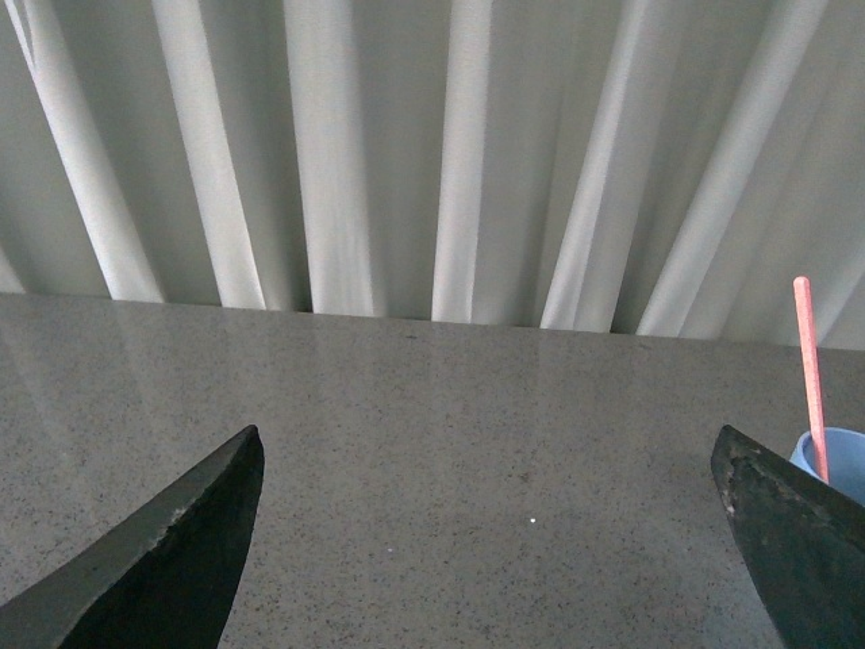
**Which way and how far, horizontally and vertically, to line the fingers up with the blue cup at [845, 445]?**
Move 28.1cm right and 18.6cm down to align with the blue cup at [845, 445].

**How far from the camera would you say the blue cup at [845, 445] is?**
It's 37.3cm away.

